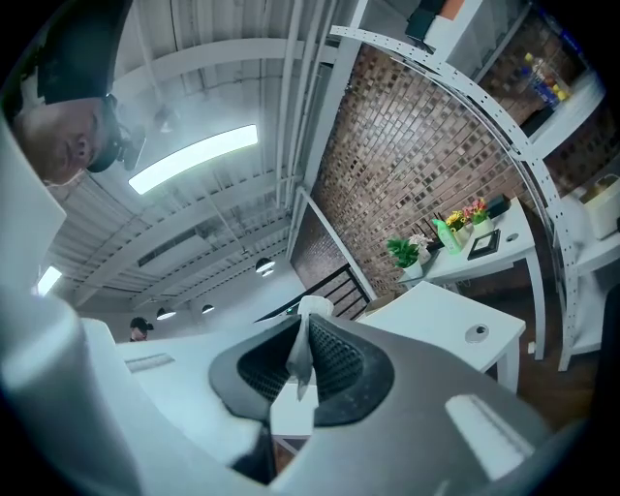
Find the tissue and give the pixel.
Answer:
(302, 354)

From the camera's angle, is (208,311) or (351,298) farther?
(208,311)

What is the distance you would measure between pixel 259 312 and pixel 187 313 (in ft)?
8.919

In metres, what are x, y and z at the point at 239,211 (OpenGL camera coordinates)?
(-1.330, 0.590, -2.607)

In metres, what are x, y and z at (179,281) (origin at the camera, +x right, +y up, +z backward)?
(-3.115, -0.932, -2.776)

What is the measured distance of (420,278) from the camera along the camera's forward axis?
0.692m

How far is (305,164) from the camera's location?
211.3 centimetres

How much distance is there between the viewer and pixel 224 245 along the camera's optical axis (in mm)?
3296

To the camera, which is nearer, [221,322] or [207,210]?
[207,210]

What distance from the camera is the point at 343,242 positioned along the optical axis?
2.311 m

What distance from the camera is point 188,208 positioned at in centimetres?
175.7

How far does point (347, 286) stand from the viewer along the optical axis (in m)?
2.804

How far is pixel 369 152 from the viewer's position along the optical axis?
1.200m

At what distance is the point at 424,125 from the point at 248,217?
111.00 inches

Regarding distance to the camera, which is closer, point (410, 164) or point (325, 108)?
point (410, 164)

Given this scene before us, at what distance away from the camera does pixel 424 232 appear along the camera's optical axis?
1.096m

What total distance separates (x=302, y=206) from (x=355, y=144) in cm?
178.4

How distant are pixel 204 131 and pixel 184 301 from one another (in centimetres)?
532.4
